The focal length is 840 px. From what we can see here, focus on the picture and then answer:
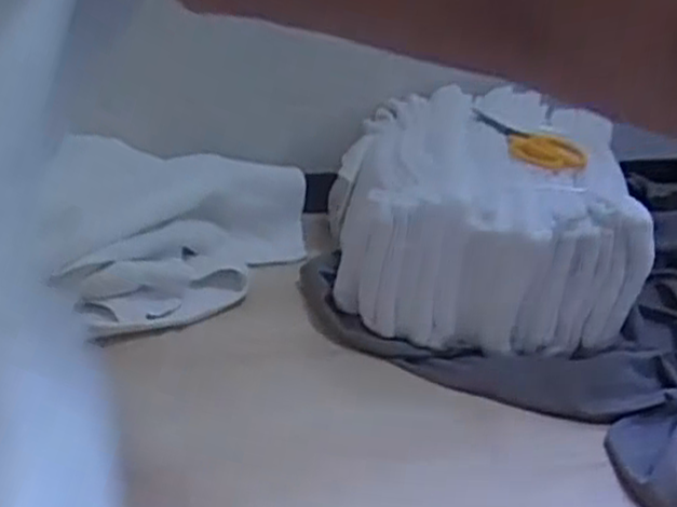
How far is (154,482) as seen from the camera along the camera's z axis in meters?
0.733

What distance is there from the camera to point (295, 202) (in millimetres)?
1168

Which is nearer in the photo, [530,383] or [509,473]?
[509,473]

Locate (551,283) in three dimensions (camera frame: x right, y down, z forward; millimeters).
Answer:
(223, 31, 882)

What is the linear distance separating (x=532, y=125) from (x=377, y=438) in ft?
1.433

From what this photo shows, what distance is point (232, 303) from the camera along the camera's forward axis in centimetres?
103.0

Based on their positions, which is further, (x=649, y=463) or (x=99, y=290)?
(x=99, y=290)

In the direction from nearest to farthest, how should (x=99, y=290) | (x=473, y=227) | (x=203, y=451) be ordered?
(x=203, y=451), (x=473, y=227), (x=99, y=290)

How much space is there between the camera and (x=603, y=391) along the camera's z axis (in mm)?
879

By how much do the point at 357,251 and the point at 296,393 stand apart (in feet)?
0.554

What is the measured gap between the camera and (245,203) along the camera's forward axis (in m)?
1.088

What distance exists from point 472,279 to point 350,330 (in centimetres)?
16.1

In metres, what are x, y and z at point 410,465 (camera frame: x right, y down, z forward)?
(0.070, 0.206, 0.816)

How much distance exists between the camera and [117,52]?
3.810 feet

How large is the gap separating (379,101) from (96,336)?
0.480 m

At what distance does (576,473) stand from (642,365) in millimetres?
156

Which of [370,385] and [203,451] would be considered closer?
[203,451]

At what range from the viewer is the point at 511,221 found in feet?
2.835

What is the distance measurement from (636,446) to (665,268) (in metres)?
0.338

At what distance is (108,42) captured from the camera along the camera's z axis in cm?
114.0

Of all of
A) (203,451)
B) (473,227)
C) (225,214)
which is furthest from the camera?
(225,214)

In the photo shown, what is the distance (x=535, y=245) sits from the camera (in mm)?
863

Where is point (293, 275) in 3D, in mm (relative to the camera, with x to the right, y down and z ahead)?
(-60, 29, 1107)
